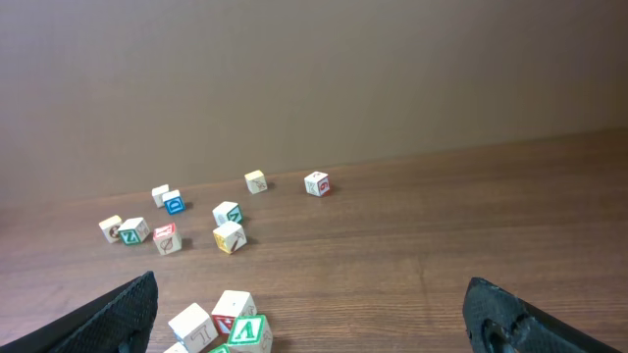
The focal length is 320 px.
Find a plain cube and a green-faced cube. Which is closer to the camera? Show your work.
Plain cube: at (234, 305), depth ≈ 30.8 cm
Green-faced cube: at (228, 212), depth ≈ 48.2 cm
Depths: 30.8 < 48.2
Closer to the camera: plain cube
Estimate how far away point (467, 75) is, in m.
0.545
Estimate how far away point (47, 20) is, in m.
0.555
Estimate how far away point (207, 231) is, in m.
0.495
